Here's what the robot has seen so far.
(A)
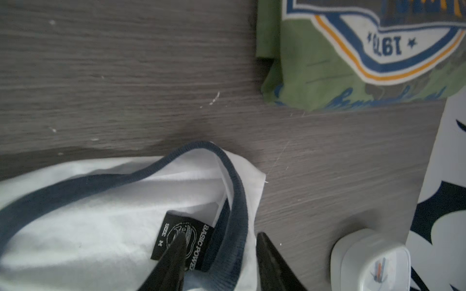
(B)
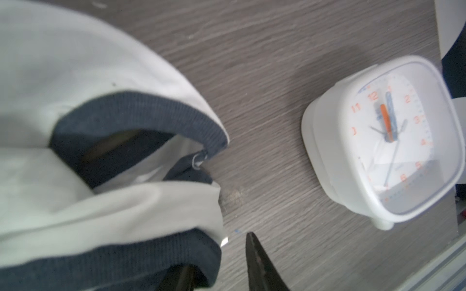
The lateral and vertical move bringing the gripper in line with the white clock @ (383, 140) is 4 in to the right and 2 in up.
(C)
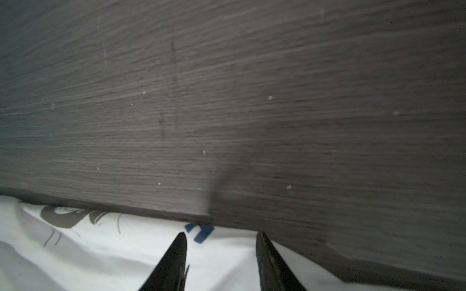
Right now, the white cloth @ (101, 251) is 5 in from the gripper tips.
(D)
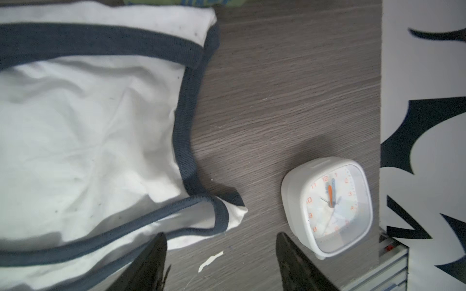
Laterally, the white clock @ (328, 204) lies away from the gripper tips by 5 in to the right.
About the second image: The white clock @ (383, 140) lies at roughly 4 in from the camera.
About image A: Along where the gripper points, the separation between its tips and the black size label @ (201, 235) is 1 in.
